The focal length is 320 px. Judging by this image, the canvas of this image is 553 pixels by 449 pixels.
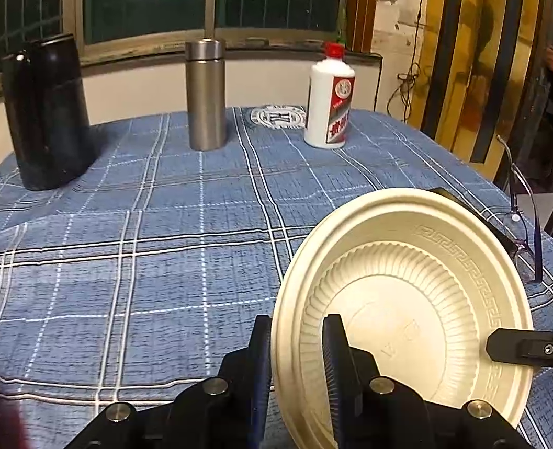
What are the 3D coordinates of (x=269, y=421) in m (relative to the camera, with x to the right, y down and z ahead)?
(-0.006, 0.128, 0.182)

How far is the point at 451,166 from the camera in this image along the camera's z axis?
0.507 metres

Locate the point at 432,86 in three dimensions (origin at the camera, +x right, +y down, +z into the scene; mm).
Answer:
(738, -678, 1322)

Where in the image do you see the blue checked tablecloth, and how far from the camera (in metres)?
(114, 233), 0.315 metres

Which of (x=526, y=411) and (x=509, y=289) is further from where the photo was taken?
(x=526, y=411)

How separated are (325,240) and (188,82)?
17.71 inches

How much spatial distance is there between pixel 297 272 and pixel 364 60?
149.5cm

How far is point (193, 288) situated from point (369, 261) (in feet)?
0.568

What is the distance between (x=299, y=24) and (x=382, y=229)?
150.0 cm

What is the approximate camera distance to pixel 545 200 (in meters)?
2.107

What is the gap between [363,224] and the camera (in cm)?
14.5

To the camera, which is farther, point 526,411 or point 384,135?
point 384,135

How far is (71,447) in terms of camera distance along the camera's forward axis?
49 mm

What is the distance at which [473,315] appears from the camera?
0.157m

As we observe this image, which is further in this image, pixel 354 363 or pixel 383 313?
pixel 383 313

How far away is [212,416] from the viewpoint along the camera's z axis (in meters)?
0.066

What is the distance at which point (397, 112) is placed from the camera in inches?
59.06

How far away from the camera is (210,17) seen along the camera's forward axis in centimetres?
115.9
